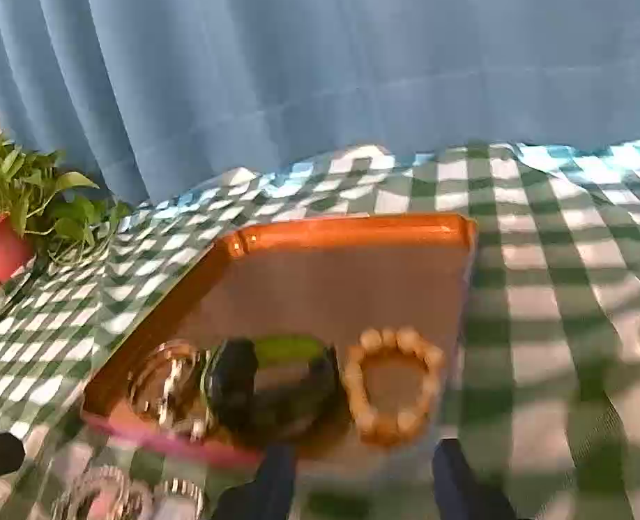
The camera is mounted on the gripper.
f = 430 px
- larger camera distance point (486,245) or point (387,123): Point (387,123)
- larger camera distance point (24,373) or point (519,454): Point (24,373)
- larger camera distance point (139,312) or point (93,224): Point (93,224)
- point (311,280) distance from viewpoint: 35 cm
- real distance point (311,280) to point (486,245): 14 cm
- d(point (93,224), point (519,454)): 72 cm
